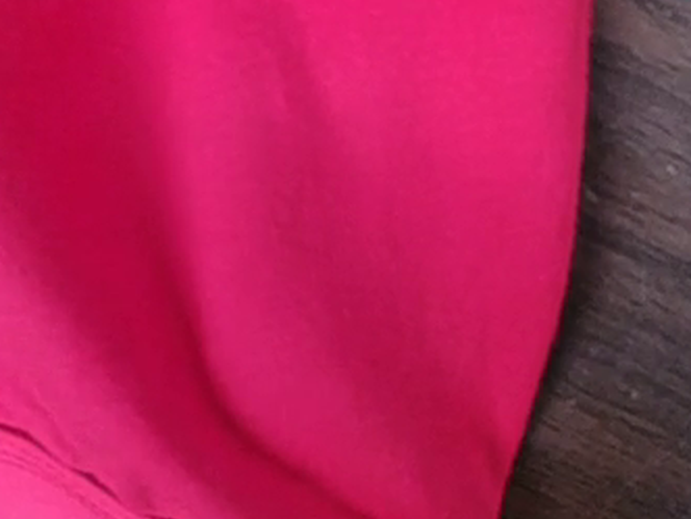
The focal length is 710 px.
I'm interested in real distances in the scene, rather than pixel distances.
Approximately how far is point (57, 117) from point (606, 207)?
75mm

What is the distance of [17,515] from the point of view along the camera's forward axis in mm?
110

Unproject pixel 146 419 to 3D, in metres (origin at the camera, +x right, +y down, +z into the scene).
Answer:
(-0.028, 0.022, 0.095)

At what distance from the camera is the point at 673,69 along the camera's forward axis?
80 millimetres

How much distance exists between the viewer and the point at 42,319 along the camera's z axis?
96 millimetres

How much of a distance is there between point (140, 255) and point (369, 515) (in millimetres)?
47

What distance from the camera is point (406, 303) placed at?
0.283ft

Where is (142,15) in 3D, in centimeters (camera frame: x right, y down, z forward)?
(-2.8, -3.3, 8.9)

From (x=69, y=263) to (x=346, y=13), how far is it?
5.1 cm

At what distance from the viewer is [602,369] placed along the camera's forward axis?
87mm

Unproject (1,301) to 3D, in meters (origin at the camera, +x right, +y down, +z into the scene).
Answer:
(-0.051, 0.006, 0.097)

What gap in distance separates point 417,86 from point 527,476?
0.177 feet

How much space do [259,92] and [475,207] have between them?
0.097 feet

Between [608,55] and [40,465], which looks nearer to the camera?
[608,55]

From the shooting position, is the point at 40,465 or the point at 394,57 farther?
the point at 40,465

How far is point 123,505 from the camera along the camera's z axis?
99 mm

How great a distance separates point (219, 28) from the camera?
8.4 centimetres

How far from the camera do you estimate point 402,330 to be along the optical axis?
0.087 metres

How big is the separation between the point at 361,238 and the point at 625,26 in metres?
0.043

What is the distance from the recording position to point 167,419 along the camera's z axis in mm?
95
